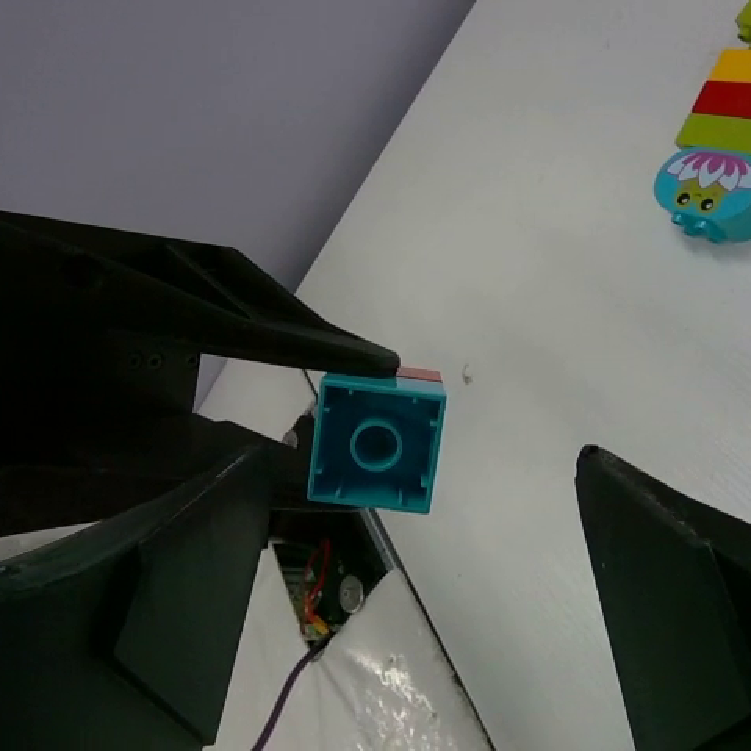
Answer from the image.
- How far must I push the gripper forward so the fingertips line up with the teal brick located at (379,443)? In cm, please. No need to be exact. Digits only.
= 1
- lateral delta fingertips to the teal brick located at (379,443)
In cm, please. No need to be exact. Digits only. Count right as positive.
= -1
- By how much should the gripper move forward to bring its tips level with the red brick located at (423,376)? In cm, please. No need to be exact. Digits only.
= 3
